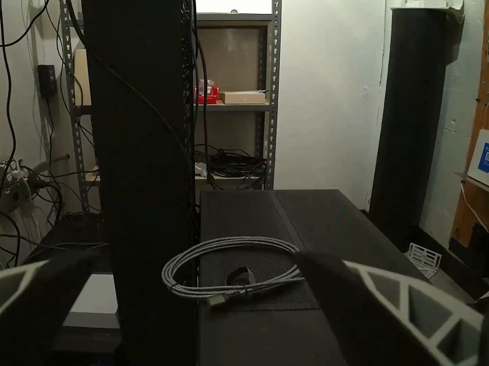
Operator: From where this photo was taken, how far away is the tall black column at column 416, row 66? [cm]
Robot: 140.9
